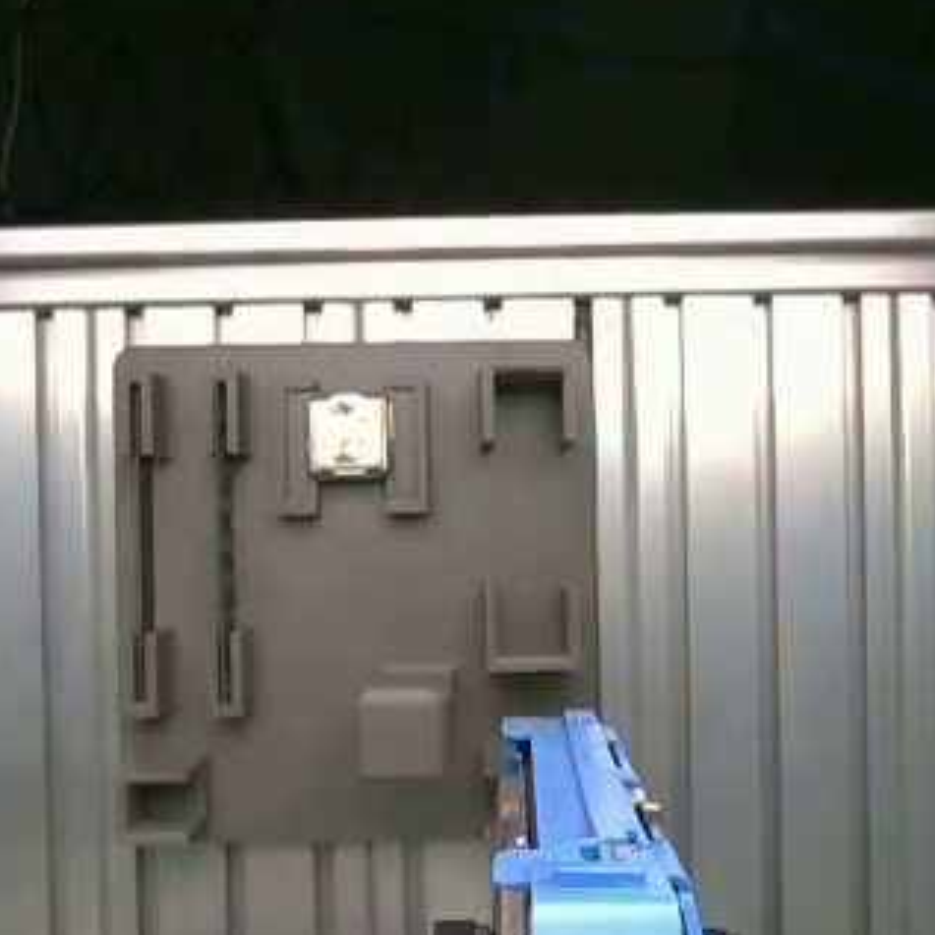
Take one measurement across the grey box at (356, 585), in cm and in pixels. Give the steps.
True size ≈ 21.4 cm
Edges: (355, 350), (359, 839)
Apparent size = √((359 − 355)² + (839 − 350)²) = 489 px
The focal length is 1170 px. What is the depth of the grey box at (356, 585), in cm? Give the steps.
Depth = focal length × true size / apparent size = 1170 × 21.4 / 489 = 51.2 cm
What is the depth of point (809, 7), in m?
1.349
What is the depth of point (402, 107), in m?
1.343
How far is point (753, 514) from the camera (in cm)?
52.1
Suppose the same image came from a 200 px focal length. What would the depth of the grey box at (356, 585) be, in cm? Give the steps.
Depth = focal length × true size / apparent size = 200 × 21.4 / 489 = 8.8 cm
